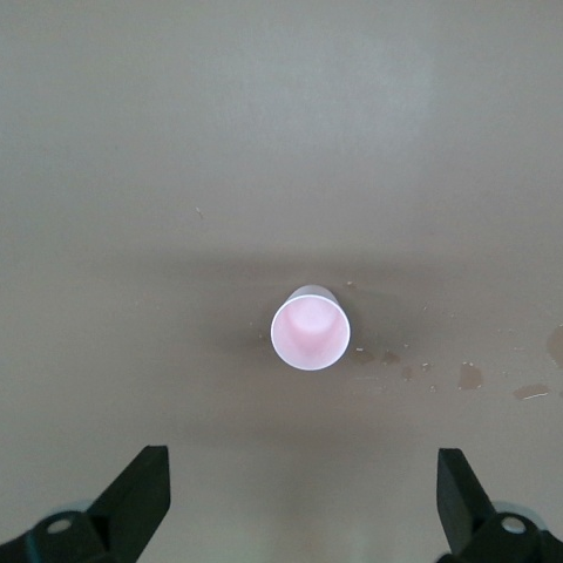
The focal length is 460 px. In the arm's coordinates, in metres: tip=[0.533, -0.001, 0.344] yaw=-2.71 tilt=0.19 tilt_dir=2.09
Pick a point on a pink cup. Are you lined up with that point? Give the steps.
Pink cup: at (311, 331)
Where the gripper would land: (319, 257)
Error right in the picture ~ -0.011 m
Error up in the picture ~ -0.084 m
Picture right, in the arm's axes = (cos(yaw), sin(yaw)) = (cos(-2.71), sin(-2.71)) = (-0.908, -0.418)
Picture up, in the arm's axes = (-sin(yaw), cos(yaw)) = (0.418, -0.908)
Move = error right * picture right + error up * picture up = -0.011 * (-0.908, -0.418) + (-0.084) * (0.418, -0.908) = (-0.025, 0.081) m
Target = tip + move = (0.533, -0.001) + (-0.025, 0.081) = (0.508, 0.080) m
Distance to move = sqrt((-0.025)**2 + 0.081**2) = 0.085 m
Lined up (within 0.02 m)? 0.085 >= 0.02, so no
